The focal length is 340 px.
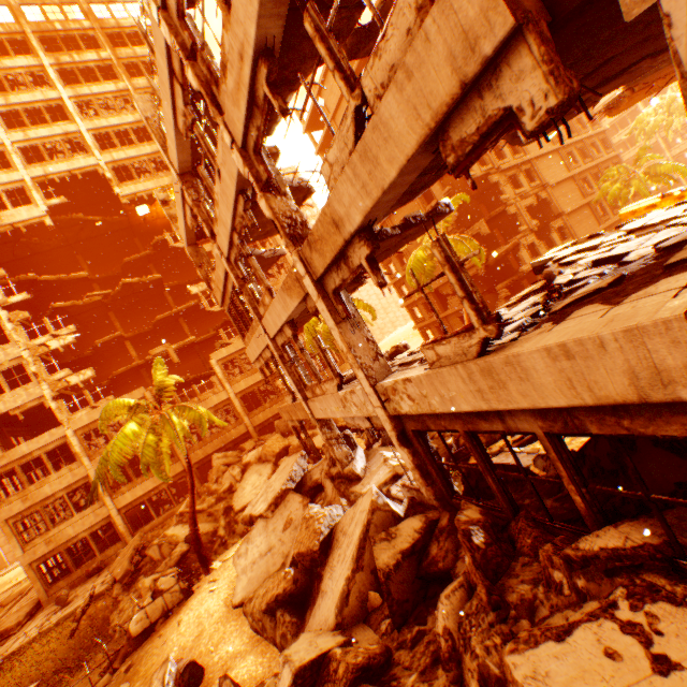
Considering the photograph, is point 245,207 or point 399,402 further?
point 245,207

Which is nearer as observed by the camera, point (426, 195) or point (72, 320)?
point (72, 320)

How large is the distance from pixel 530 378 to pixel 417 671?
4191 mm

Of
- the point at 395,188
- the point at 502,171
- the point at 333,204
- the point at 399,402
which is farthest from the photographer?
the point at 502,171

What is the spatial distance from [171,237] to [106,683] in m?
26.8

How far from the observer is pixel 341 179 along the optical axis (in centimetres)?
469

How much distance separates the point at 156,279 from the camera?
30250 mm

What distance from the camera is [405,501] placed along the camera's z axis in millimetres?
7500

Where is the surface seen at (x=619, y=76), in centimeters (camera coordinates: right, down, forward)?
(410, -395, 509)

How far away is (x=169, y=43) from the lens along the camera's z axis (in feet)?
23.2

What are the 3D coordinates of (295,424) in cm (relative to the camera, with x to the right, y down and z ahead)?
(-209, 354, 1501)

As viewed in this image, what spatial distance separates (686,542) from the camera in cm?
354

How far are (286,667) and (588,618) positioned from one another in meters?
4.38

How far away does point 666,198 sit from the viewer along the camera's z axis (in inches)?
400

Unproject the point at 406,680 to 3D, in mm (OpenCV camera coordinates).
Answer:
(820, 4393, 4484)

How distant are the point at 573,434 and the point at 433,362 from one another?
190 centimetres

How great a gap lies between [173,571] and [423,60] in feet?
59.0

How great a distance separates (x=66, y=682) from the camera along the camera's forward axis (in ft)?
40.0

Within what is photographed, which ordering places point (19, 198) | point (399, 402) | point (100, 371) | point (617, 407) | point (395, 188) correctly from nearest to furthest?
point (617, 407)
point (395, 188)
point (399, 402)
point (19, 198)
point (100, 371)

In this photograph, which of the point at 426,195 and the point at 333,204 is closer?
the point at 333,204

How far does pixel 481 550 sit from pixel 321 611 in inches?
159

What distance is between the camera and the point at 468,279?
156 inches

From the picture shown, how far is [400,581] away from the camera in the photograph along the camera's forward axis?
5.63m
